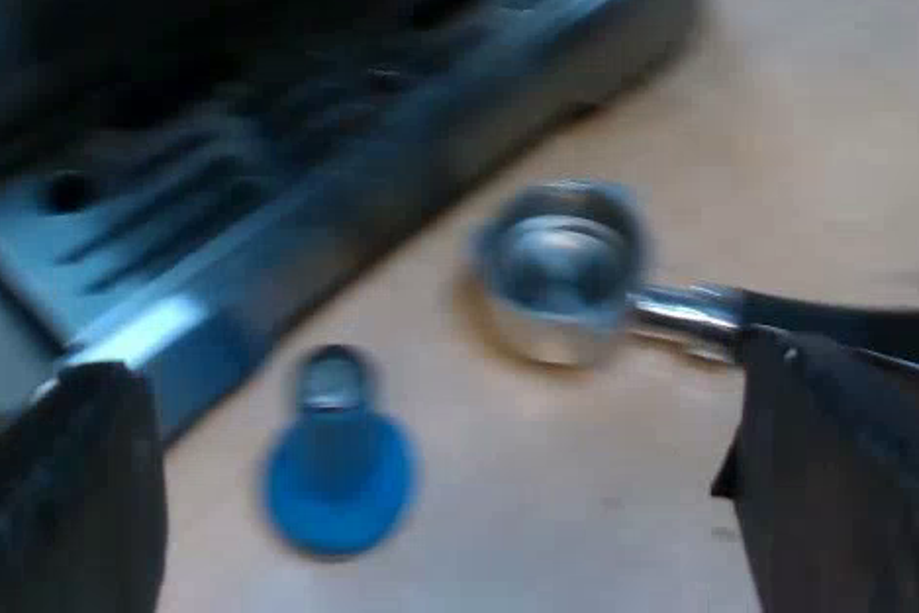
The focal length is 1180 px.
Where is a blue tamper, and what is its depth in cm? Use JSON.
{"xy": [338, 457], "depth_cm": 35.1}
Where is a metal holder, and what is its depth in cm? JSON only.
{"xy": [563, 271], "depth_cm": 42.5}
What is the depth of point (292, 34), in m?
0.45
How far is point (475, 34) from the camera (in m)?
0.45
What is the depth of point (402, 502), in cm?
37.8
